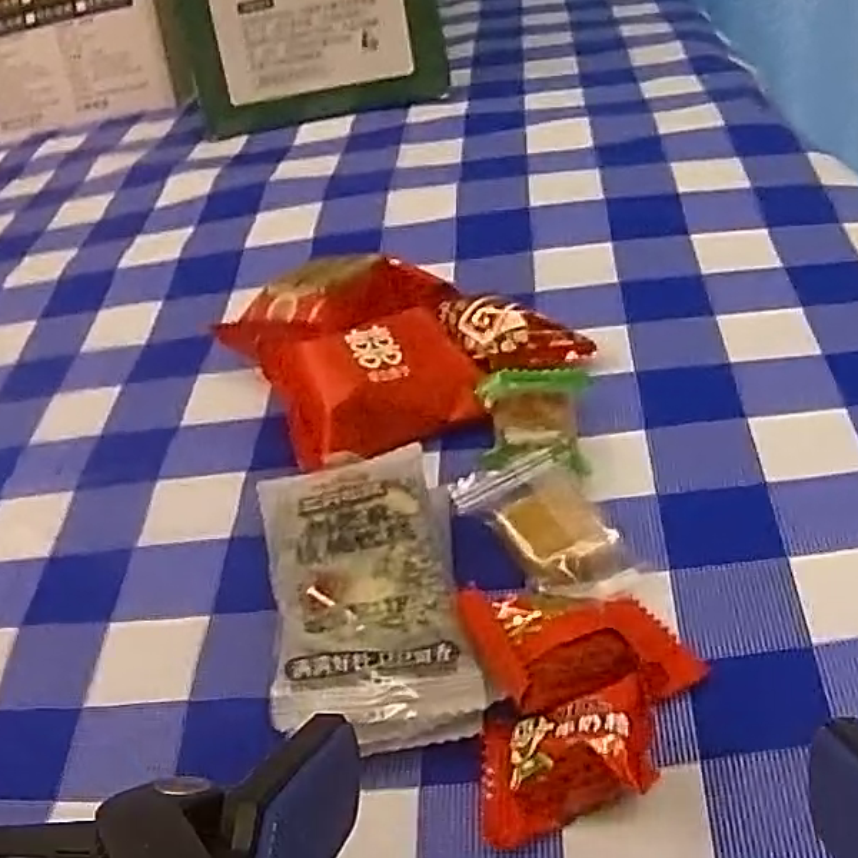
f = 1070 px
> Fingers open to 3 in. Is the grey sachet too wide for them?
No.
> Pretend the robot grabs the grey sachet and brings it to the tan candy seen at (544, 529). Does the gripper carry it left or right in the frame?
Right.
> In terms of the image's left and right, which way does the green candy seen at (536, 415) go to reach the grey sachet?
Left.
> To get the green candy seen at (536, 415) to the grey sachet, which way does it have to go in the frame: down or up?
Down.
